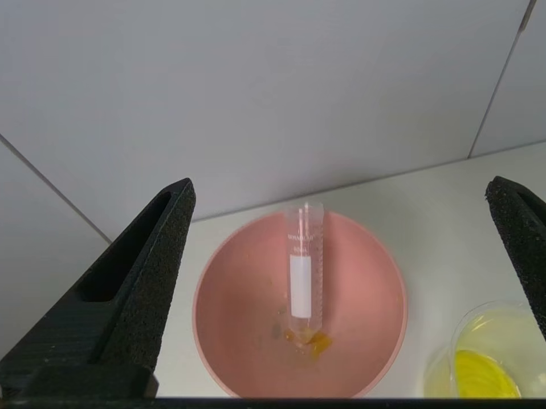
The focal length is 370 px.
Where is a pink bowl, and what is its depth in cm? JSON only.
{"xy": [400, 296], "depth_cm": 25.0}
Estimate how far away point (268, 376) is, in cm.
27.9
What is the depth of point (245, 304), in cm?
30.7
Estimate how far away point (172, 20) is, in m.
0.220
